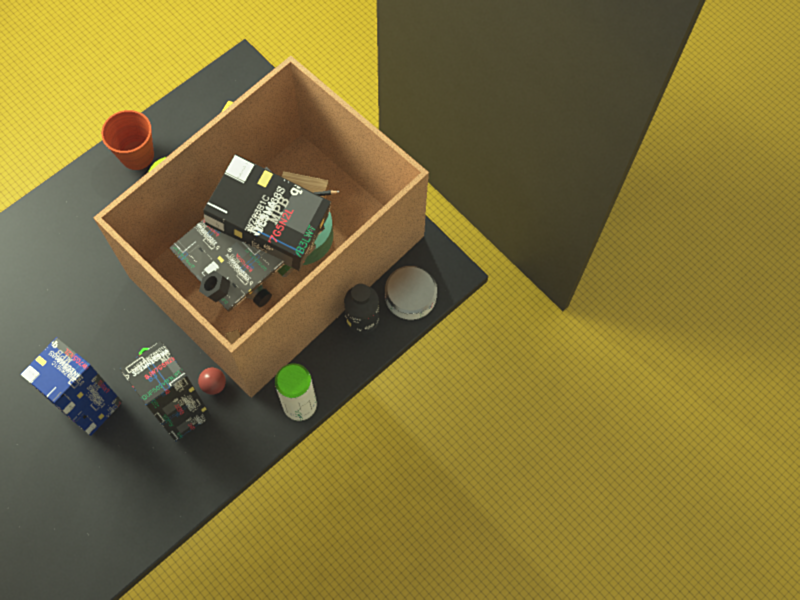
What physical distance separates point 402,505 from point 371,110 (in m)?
1.040

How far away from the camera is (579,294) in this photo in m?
2.463

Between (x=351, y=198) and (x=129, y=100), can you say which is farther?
(x=129, y=100)

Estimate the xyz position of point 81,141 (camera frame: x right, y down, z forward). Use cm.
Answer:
(-82.5, -41.0, 260.9)

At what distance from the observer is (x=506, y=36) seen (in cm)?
181.7

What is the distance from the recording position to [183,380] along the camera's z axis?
140.7 cm

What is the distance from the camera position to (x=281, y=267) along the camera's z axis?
158.6cm

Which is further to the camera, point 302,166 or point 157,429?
point 302,166

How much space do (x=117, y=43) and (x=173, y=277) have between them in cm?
129.1

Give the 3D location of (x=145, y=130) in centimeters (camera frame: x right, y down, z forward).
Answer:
(-44.0, -29.3, 174.1)

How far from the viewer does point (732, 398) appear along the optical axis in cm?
236.8

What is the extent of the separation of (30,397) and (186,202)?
39.7cm

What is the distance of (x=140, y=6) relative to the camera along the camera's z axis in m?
2.771

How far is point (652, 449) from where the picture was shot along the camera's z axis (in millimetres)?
2320

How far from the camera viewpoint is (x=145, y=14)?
276.1 centimetres

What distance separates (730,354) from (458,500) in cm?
74.5
